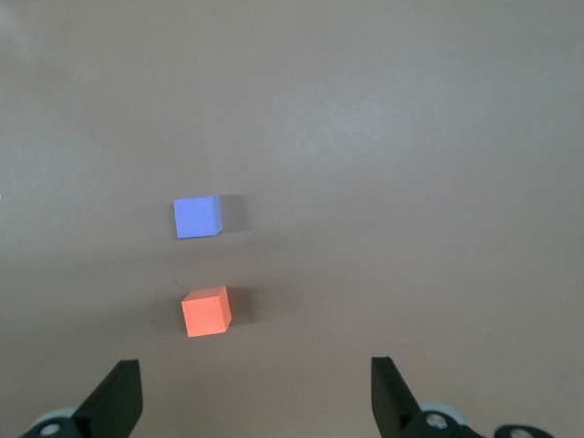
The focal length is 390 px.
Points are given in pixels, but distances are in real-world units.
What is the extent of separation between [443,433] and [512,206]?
0.647 m

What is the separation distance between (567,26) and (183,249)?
2.342 feet

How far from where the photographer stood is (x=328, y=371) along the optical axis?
2.277ft

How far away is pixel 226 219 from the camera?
2.179ft

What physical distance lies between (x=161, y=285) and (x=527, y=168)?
0.649m

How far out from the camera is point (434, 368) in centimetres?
69.0

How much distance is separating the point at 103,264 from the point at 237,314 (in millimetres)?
253

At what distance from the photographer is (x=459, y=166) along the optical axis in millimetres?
648

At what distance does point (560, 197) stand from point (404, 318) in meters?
0.324

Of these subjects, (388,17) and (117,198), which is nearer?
(388,17)

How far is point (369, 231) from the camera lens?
2.175ft

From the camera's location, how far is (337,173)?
652 mm

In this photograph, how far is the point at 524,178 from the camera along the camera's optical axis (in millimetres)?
648

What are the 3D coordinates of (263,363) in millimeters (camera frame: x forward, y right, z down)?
(694, -52, 258)

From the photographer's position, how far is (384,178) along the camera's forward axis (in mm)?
652

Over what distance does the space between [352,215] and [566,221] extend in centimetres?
35.5

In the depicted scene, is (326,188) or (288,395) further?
(288,395)

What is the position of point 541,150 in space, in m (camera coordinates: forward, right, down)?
(0.642, 0.405, -0.112)

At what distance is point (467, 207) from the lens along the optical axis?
0.655m

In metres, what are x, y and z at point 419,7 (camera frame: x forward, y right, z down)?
(0.619, 0.201, -0.333)

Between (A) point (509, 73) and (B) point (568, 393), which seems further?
(B) point (568, 393)
